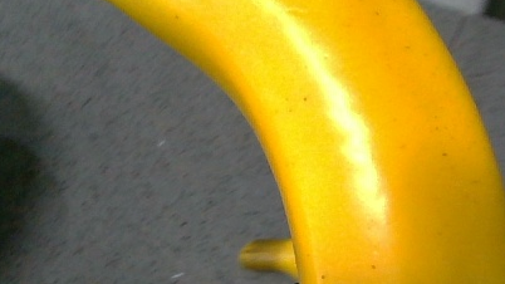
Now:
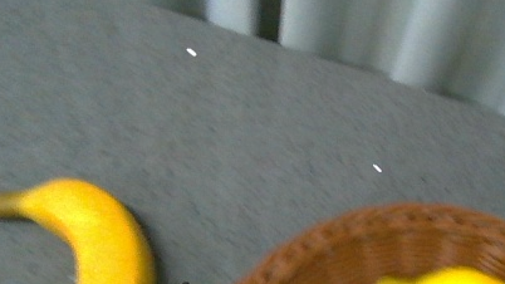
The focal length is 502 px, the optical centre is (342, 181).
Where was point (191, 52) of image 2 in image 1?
hidden
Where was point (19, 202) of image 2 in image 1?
[277, 257]
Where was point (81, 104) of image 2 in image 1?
hidden
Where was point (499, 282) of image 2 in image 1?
out of view
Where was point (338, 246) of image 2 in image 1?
out of view
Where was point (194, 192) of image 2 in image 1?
hidden
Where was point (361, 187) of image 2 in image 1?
out of view
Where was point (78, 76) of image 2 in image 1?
hidden
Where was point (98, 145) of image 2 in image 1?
hidden
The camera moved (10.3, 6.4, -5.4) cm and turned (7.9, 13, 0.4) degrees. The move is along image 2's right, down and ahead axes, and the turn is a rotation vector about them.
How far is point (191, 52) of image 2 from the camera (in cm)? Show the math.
In image 1: hidden, so can't triangulate
Depth by eye ≈ 44.4 cm
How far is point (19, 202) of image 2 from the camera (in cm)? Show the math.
In image 1: (277, 257)
Lens distortion: small
Corrected for the turn = (277, 257) rotated by (-7.9, -13, -0.4) degrees = (152, 338)
Parallax in y = 338 − 202 = 136 px
Pixels from centre = 338 − 181 = 157 px
Depth = (focal length × move down − pixels from centre × move ahead) / parallax = (502 × 6.4 − 157 × (-5.4)) / 136 = (3212.8 − (-847.8)) / 136 = 4060.6 / 136 = 29.9 cm
